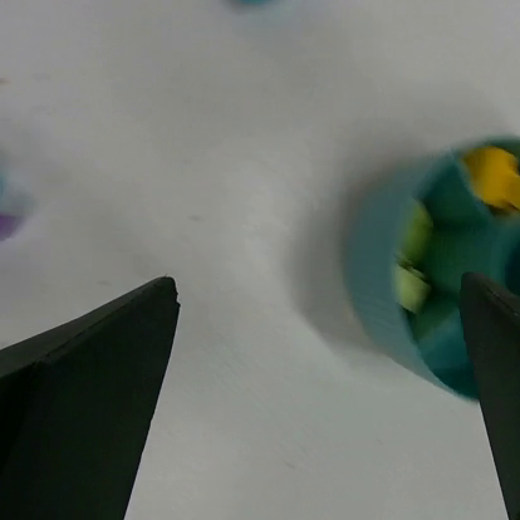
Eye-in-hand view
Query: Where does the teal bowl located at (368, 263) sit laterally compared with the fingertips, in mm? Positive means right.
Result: 24
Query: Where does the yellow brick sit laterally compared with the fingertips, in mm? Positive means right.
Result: 97
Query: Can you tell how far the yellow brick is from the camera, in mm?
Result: 277
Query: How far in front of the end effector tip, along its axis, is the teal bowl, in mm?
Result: 79
